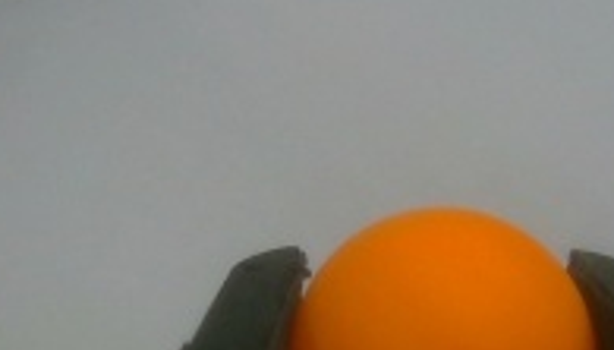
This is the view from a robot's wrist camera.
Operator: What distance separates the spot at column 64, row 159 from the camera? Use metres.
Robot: The depth is 0.239 m.
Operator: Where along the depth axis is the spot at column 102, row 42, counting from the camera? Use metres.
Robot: Somewhere near 0.279 m.
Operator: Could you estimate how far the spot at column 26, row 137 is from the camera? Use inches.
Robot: Somewhere near 9.7 in.
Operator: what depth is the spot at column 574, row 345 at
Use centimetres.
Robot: I'd estimate 7.6 cm.
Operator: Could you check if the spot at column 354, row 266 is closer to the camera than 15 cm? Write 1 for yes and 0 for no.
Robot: 1
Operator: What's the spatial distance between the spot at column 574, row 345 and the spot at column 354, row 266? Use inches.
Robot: Around 1.1 in, point to point.
